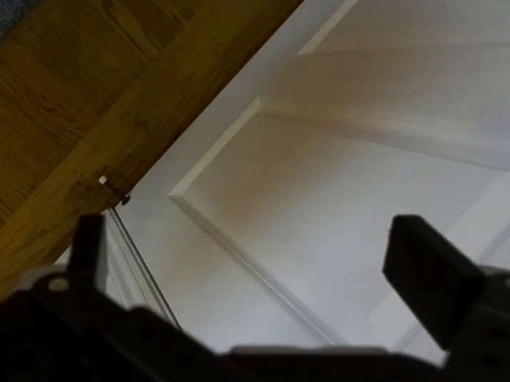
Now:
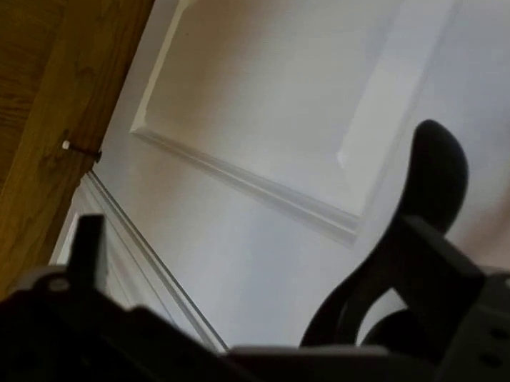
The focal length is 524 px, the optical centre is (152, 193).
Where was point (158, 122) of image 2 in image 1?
[198, 199]
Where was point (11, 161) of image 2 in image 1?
[48, 174]
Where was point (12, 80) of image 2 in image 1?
[78, 107]
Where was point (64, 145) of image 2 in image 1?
[101, 179]
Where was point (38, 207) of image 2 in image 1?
[54, 222]
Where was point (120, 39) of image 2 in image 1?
[181, 108]
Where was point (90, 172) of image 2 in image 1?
[112, 210]
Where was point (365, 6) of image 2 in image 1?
[418, 207]
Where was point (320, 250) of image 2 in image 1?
hidden
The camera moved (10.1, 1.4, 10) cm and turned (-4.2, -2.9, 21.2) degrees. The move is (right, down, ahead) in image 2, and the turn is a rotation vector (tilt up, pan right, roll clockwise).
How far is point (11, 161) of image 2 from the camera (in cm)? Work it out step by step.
Same point in image 1: (48, 174)
Lens distortion: small
With the camera's turn undone = (48, 174) rotated by (4.2, 2.9, -21.2) degrees = (68, 171)
Parallax in x = 68 - 11 = 57 px
Pixels from centre = 68 - 152 = -84 px
Depth = (focal length × move right - pixels from centre × move ahead) / parallax = (524 × 10.1 - (-84) × 10) / 57 = (5292.4 - (-840)) / 57 = 6132.4 / 57 = 107.6 cm
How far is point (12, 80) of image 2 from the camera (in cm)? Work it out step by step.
Same point in image 1: (78, 107)
Lens distortion: small
With the camera's turn undone = (78, 107) rotated by (4.2, 2.9, -21.2) degrees = (70, 97)
Parallax in x = 70 - 12 = 58 px
Pixels from centre = 70 - 152 = -82 px
Depth = (focal length × move right - pixels from centre × move ahead) / parallax = (524 × 10.1 - (-82) × 10) / 58 = (5292.4 - (-820)) / 58 = 6112.4 / 58 = 105.4 cm
